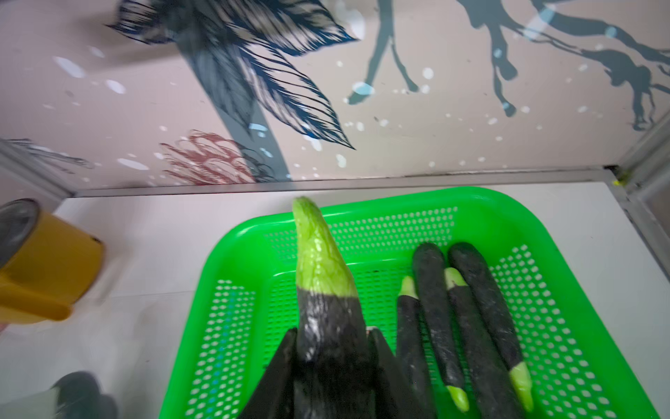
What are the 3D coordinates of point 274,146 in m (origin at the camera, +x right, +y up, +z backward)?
(-0.111, 0.107, -0.444)

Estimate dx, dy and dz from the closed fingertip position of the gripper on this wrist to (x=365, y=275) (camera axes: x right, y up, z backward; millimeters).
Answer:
(45, -40, -239)

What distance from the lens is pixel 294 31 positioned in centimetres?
29.8

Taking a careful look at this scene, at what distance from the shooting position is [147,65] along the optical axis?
1.162 ft

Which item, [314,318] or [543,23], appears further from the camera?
[543,23]

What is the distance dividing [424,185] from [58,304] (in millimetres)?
610

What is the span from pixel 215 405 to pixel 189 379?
0.04 m

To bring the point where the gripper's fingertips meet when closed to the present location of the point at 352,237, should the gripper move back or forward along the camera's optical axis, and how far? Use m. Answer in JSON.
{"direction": "forward", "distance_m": 0.218}

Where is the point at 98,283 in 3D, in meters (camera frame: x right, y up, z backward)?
(-0.425, -0.130, -0.425)

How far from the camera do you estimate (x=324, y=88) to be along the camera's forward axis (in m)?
0.35

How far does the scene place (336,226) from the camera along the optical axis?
0.30 metres

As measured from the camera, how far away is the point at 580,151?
36.5 centimetres

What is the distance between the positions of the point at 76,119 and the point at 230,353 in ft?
1.71

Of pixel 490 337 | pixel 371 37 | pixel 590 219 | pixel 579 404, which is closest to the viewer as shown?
pixel 579 404

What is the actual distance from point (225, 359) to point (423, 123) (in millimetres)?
400

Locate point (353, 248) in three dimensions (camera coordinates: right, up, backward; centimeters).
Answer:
(2.8, -5.3, -32.9)

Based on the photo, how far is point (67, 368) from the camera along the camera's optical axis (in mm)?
350

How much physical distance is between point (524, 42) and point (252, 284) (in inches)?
17.31

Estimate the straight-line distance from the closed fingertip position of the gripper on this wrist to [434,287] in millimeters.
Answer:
220

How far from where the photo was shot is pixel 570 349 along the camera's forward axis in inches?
7.75

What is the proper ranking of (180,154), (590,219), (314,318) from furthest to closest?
(180,154)
(590,219)
(314,318)

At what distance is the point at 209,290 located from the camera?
0.893ft

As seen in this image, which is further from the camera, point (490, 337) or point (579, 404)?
point (490, 337)

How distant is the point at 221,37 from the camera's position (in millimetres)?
314

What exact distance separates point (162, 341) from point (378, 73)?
47.4cm

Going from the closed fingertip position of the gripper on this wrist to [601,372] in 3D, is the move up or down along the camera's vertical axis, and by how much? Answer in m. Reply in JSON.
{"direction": "down", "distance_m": 0.064}

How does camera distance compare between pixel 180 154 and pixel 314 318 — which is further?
pixel 180 154
